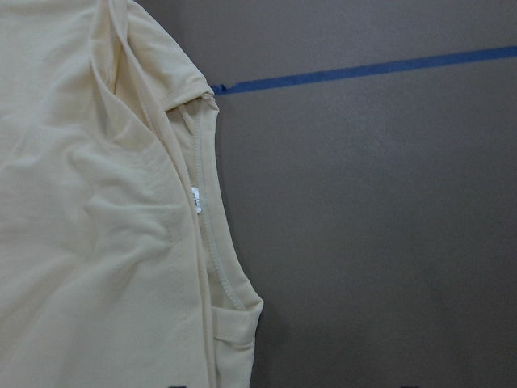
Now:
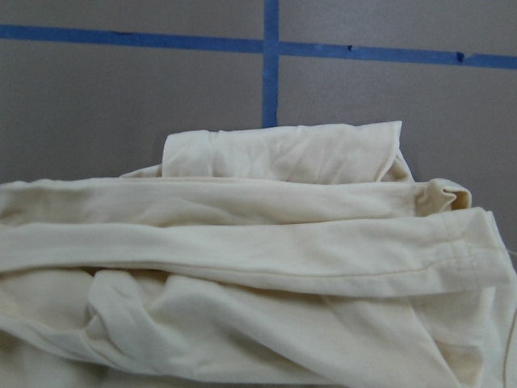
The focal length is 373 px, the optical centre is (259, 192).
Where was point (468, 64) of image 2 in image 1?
[230, 91]
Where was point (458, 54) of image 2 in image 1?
[222, 85]
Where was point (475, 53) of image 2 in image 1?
[237, 82]
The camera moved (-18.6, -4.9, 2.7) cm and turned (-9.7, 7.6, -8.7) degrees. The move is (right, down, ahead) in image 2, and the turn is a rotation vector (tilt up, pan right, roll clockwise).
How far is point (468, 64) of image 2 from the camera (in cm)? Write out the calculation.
In image 1: (230, 91)
Lens distortion: small
With the camera's turn undone = (230, 91) rotated by (9.7, -7.6, 8.7) degrees = (198, 9)
Disparity in x = 198 - 468 = -270 px
Pixels from centre = 198 - 259 = -61 px
Depth = (focal length * move right - pixels from centre * move ahead) / disparity = (373 * (-18.6) - (-61) * 2.7) / (-270) = (-6937.8 - (-164.7)) / (-270) = -6773.1 / (-270) = 25.1 cm
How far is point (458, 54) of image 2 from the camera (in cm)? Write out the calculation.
In image 1: (222, 85)
Lens distortion: small
With the camera's turn undone = (222, 85) rotated by (9.7, -7.6, 8.7) degrees = (190, 1)
Disparity in x = 190 - 458 = -268 px
Pixels from centre = 190 - 259 = -69 px
Depth = (focal length * move right - pixels from centre * move ahead) / disparity = (373 * (-18.6) - (-69) * 2.7) / (-268) = (-6937.8 - (-186.3)) / (-268) = -6751.5 / (-268) = 25.2 cm
